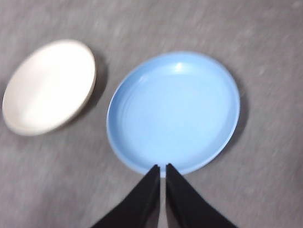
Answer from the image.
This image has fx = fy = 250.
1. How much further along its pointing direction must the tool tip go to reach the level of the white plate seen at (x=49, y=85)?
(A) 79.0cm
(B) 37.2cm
B
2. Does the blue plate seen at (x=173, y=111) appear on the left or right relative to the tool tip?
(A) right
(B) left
A
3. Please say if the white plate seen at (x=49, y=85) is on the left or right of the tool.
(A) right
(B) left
B
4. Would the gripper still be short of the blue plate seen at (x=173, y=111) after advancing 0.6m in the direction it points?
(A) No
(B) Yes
A
